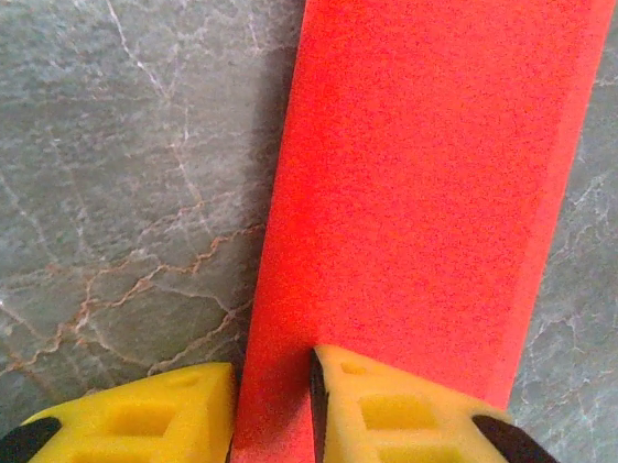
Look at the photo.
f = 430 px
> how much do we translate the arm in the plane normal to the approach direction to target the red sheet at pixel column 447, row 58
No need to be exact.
39 millimetres right and 61 millimetres up.
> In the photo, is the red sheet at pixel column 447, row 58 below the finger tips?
No.
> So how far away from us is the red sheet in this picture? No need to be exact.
Roughly 93 millimetres.
